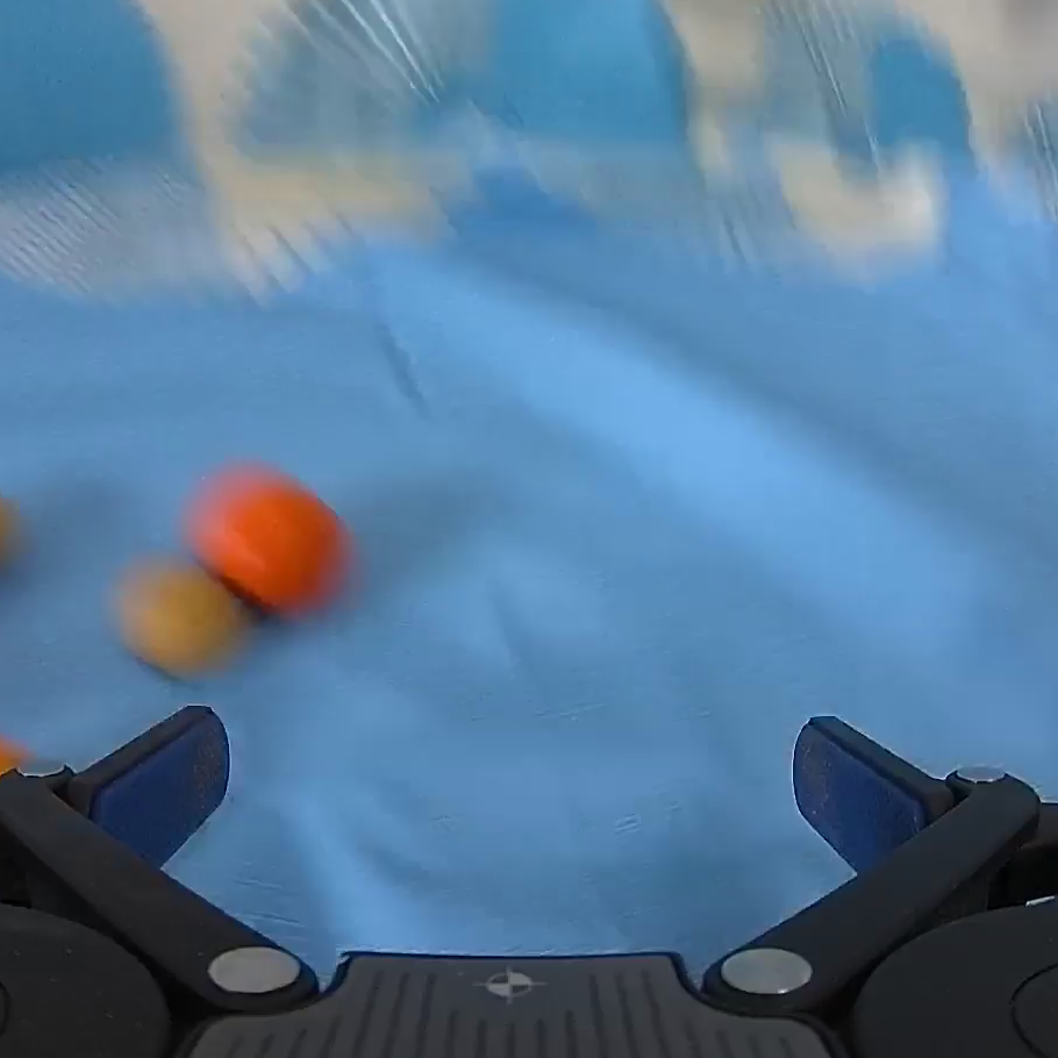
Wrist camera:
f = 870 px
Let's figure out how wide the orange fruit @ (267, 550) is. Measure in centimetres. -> 4.5 cm.
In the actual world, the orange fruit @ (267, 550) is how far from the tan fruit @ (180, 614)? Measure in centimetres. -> 2.7 cm.
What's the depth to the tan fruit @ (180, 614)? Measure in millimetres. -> 200 mm.
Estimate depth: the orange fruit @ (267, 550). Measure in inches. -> 8.3 in.
